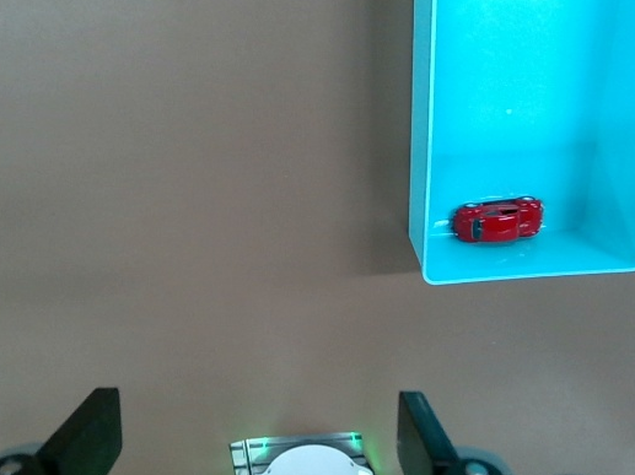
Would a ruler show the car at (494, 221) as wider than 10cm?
no

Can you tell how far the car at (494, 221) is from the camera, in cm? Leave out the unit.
56.4

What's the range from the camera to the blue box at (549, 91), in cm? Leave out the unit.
54.1

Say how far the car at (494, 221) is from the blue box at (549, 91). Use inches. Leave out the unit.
6.3

